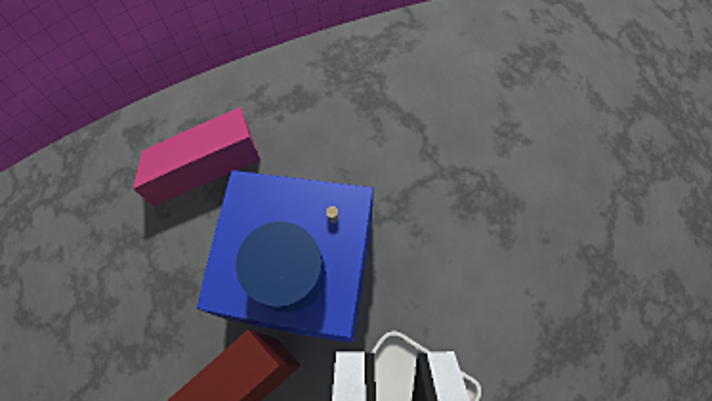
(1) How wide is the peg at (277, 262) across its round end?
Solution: 52 millimetres
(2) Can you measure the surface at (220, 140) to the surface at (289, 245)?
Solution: 151 millimetres
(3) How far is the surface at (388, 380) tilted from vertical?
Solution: 90 deg
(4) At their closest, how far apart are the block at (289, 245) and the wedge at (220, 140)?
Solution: 38 millimetres
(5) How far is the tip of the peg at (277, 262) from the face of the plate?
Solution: 30 millimetres
